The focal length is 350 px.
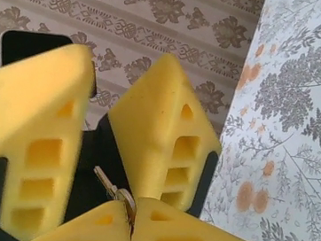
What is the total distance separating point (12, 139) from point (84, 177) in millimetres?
77

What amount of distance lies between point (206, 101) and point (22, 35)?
542 mm

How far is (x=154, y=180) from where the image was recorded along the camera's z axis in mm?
126

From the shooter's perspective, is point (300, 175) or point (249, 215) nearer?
point (300, 175)

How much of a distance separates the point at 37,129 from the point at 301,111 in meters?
0.37

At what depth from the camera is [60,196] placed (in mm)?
106

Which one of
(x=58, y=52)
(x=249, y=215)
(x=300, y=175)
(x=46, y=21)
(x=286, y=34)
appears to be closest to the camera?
(x=58, y=52)

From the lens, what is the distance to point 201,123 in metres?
0.12

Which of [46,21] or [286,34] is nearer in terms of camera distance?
[286,34]

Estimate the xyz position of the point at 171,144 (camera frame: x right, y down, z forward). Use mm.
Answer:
(3, 8, 119)

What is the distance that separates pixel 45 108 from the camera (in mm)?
89

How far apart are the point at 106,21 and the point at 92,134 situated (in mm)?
525

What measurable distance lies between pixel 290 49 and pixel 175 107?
1.360 ft

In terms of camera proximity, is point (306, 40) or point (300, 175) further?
point (306, 40)

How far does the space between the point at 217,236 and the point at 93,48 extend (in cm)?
62.0

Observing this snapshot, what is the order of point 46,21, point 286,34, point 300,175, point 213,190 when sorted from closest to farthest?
point 300,175
point 286,34
point 213,190
point 46,21

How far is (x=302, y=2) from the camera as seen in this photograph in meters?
0.49

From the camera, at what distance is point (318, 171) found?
35.1 centimetres

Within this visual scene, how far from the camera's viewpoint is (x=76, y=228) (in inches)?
3.01

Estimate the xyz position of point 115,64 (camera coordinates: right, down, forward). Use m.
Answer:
(-0.088, -0.110, 0.665)

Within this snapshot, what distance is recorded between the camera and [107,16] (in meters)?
0.66

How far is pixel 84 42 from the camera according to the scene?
65.1cm

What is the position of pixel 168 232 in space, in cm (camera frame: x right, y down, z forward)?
(0.1, 2.3, 7.6)
